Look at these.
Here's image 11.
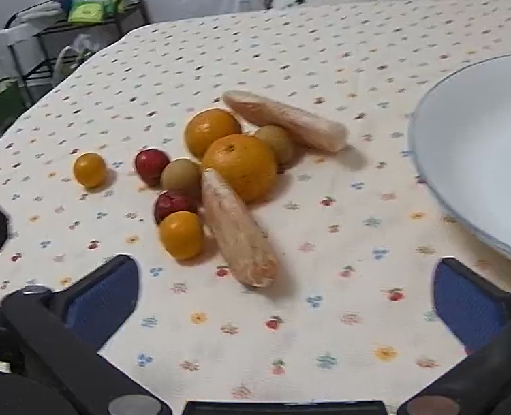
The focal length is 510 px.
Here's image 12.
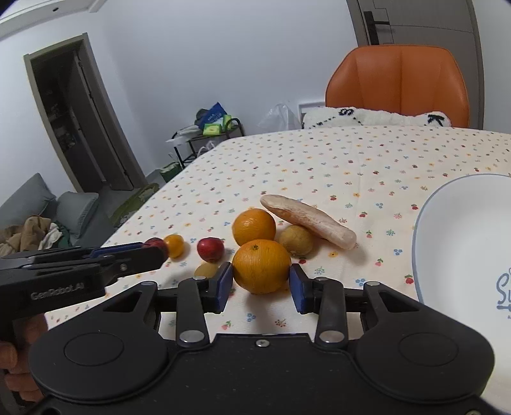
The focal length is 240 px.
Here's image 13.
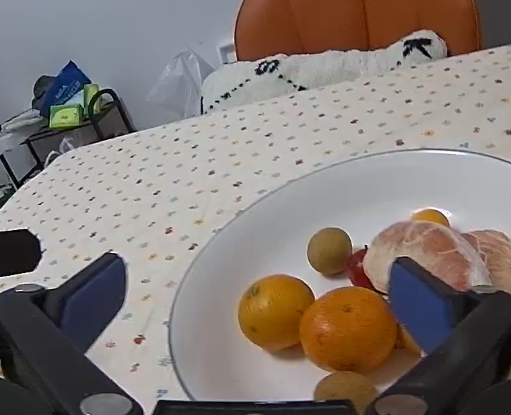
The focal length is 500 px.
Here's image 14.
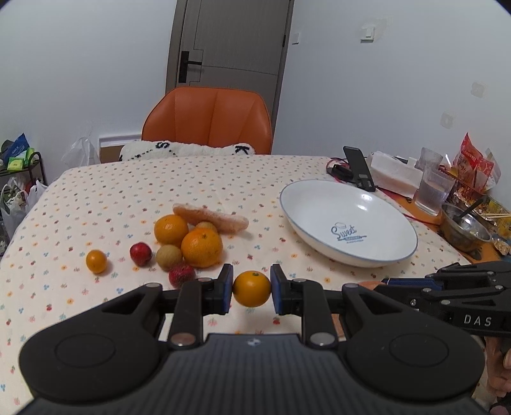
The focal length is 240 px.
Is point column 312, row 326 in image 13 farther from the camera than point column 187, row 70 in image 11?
no
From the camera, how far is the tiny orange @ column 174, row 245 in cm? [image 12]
23.1
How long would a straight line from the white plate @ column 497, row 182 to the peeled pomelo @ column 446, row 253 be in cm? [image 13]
7.9
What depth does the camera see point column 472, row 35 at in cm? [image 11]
42.5
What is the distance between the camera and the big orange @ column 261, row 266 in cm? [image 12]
13.8
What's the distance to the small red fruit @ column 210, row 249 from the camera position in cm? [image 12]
20.7
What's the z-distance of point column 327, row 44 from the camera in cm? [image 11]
46.4
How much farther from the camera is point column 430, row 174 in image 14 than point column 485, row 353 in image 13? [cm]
35.4
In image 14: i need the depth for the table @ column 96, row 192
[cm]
34.3
